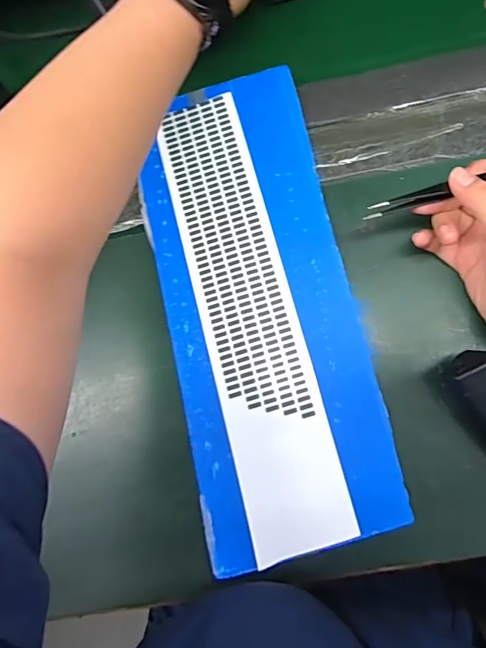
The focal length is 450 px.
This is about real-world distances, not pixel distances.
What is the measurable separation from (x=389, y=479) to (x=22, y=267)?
9.31 inches

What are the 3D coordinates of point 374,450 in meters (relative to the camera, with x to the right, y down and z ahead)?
(0.084, 0.078, 0.292)

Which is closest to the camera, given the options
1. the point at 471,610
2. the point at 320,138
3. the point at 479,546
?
the point at 479,546

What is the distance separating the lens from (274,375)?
1.013 ft

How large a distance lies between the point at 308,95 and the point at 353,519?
11.86 inches

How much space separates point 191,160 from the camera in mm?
332

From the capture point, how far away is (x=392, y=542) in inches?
11.42

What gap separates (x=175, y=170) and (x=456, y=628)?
0.395 meters

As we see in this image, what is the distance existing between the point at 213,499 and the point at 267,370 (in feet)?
0.278

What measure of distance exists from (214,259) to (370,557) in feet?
0.705

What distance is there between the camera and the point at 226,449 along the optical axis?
31.4 cm

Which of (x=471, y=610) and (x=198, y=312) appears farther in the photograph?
(x=471, y=610)

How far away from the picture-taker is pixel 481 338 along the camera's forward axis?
0.283 meters

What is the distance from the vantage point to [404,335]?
0.987ft

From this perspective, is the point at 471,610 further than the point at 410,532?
Yes

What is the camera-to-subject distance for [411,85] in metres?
0.303

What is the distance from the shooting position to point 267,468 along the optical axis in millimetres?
303

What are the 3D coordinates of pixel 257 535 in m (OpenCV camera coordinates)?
(0.011, 0.126, 0.300)

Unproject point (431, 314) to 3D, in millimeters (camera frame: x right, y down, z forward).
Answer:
(130, -7, 296)

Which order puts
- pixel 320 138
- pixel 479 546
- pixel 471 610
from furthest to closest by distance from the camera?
pixel 471 610 > pixel 320 138 > pixel 479 546

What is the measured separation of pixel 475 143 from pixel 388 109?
0.069 m

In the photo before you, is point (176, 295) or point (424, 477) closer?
point (424, 477)

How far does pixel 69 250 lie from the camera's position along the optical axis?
224mm
